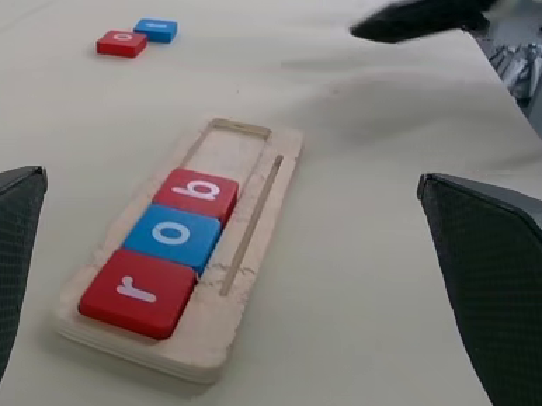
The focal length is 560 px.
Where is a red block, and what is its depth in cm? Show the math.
Location: (141, 292)
Opposite edges: (96, 278), (183, 307)
Apparent size = √((183 - 96)² + (307 - 278)²) = 92 px
True size ≈ 3.1 cm
Distance = focal length × true size / apparent size = 560 × 3.1 / 92 = 18.9 cm
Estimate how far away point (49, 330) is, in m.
0.188
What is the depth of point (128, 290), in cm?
18.1
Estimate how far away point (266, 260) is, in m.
0.228
